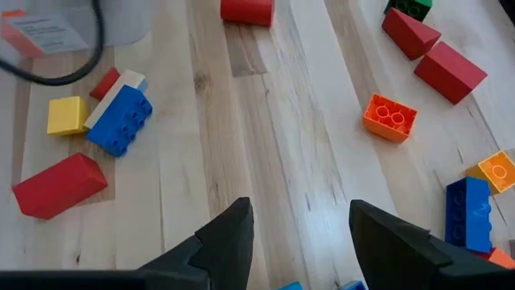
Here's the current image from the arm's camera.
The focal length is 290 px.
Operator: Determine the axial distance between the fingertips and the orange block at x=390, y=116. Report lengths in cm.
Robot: Roughly 19.2 cm.
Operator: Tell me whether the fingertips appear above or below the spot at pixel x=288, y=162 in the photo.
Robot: Below.
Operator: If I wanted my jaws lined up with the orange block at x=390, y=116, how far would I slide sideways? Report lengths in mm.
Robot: 103 mm right.
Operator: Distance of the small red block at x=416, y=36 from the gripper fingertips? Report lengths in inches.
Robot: Roughly 11.8 in.
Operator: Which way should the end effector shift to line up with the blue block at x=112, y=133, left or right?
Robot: Left.
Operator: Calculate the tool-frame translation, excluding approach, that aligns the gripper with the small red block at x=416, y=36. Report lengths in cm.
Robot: 14.3 cm right and 7.3 cm up.
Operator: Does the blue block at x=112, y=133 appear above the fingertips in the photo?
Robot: Yes.
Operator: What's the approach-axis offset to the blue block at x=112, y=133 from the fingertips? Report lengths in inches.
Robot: Roughly 6.5 in.
